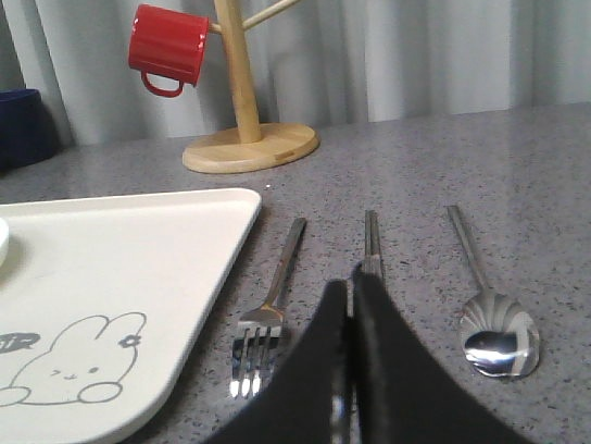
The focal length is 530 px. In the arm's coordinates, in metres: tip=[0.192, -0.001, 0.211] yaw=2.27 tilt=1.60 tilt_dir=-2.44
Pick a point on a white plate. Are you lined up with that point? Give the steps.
White plate: pixel (112, 281)
Going straight down, the gripper lands: below the image
Error right in the image ≈ -0.170 m
Error up in the image ≈ 0.210 m
Image right, in the arm's axes = (cos(yaw), sin(yaw)) = (cos(2.27), sin(2.27)) = (-0.644, 0.765)
Image up, in the arm's axes = (-sin(yaw), cos(yaw)) = (-0.765, -0.644)
Move = error right · image right + error up · image up = -0.170 · (-0.644, 0.765) + 0.210 · (-0.765, -0.644) = (-0.051, -0.265) m
New position = tip + move = (0.192, -0.001) + (-0.051, -0.265) = (0.141, -0.266) m
Distance to move = √((-0.051)² + (-0.265)²) = 0.270 m
Lined up (within 0.02 m)? 0.270 ≥ 0.02, so no
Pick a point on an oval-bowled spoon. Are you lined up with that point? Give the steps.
Oval-bowled spoon: pixel (501, 341)
Going straight down, the gripper lands: below the image
Error right in the image ≈ 0.058 m
Error up in the image ≈ 0.114 m
Image right, in the arm's axes = (cos(yaw), sin(yaw)) = (cos(2.27), sin(2.27)) = (-0.644, 0.765)
Image up, in the arm's axes = (-sin(yaw), cos(yaw)) = (-0.765, -0.644)
Move = error right · image right + error up · image up = 0.058 · (-0.644, 0.765) + 0.114 · (-0.765, -0.644) = (-0.125, -0.029) m
New position = tip + move = (0.192, -0.001) + (-0.125, -0.029) = (0.067, -0.030) m
Distance to move = √((-0.125)² + (-0.029)²) = 0.128 m
Lined up (within 0.02 m)? 0.128 ≥ 0.02, so no
